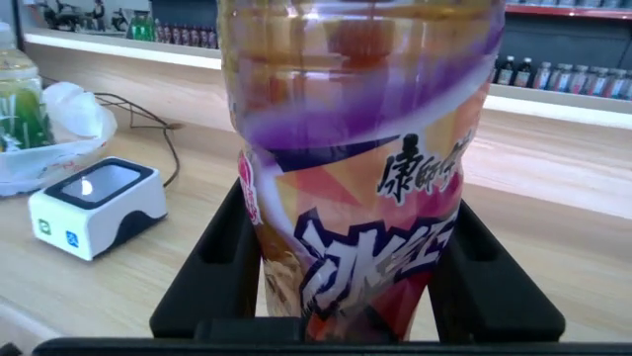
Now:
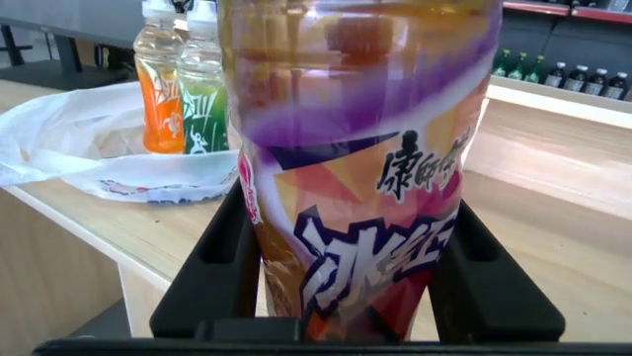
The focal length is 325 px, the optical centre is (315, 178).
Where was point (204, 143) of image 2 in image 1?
[21, 142]
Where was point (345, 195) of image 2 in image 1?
moved
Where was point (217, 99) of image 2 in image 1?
[22, 100]
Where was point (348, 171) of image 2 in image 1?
moved
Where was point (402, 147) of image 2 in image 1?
on the gripper
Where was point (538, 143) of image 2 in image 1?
hidden
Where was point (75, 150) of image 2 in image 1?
out of view
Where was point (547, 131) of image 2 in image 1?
hidden
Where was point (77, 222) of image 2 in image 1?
out of view
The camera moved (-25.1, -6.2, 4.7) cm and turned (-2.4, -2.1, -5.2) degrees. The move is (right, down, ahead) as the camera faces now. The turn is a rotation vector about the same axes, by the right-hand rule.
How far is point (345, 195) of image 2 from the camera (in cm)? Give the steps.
In image 1: it moved, so can't triangulate
Estimated depth ≈ 6.8 cm
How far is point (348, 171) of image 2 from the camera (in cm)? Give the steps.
In image 1: it moved, so can't triangulate
Estimated depth ≈ 6.6 cm
